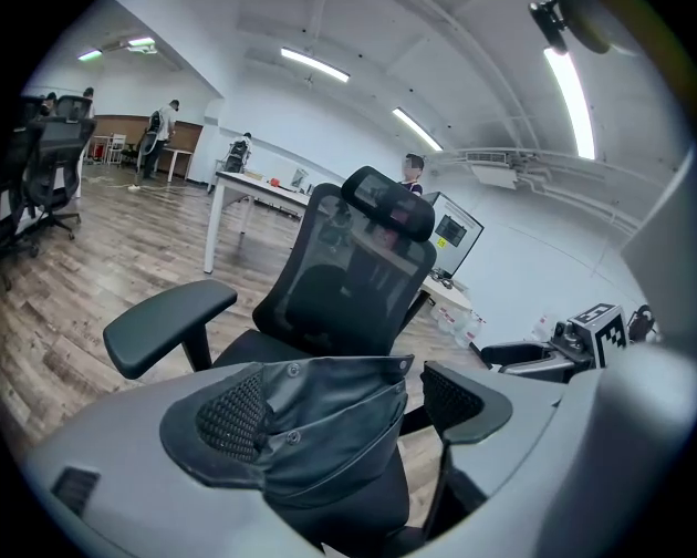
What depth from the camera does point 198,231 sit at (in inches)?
57.56

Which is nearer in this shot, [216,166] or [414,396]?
[414,396]

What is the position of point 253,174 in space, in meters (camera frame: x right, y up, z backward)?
(-0.841, 0.935, -1.221)

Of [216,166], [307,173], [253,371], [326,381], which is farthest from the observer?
[216,166]

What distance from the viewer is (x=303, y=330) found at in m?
0.52

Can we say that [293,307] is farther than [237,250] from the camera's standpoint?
No

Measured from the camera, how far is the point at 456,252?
1.02 m

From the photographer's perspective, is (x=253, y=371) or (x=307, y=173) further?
(x=307, y=173)

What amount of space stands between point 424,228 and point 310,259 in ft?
1.39

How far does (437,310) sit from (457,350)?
2.610 feet

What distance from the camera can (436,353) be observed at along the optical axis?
173.5cm

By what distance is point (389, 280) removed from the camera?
0.58 metres

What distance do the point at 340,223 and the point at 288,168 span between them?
1.24 m

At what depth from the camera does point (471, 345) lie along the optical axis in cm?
232.8

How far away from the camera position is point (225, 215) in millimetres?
2191

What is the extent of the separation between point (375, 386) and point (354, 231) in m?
0.46

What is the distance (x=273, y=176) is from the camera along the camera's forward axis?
1.33 meters

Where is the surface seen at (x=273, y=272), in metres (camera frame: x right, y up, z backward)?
(-0.745, 0.061, -1.577)

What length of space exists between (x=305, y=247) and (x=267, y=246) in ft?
5.81

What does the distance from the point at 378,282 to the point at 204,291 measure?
1.608 ft

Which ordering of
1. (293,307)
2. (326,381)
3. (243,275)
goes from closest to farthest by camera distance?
(326,381), (293,307), (243,275)

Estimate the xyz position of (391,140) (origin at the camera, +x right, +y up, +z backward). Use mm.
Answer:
(1090, 3525, -3436)

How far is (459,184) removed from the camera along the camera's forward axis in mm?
3399
